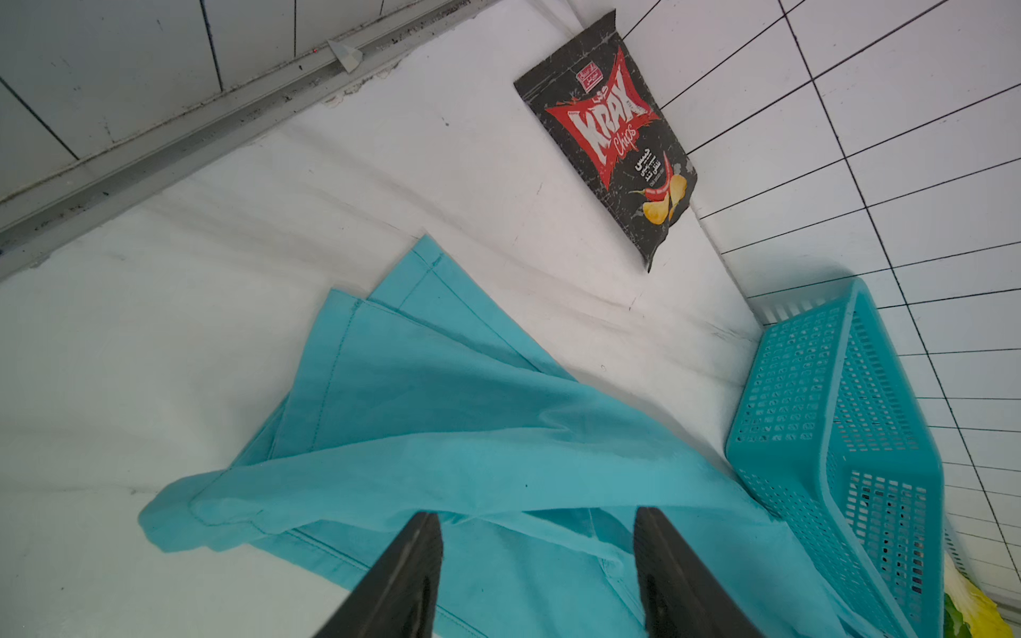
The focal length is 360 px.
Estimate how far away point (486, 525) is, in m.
0.241
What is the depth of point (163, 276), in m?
0.170
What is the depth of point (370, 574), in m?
0.068
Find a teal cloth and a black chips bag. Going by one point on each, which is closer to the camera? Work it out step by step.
Teal cloth: at (431, 388), depth ≈ 23.2 cm
Black chips bag: at (586, 94), depth ≈ 33.9 cm
Comparison: 23.2 < 33.9
Answer: teal cloth
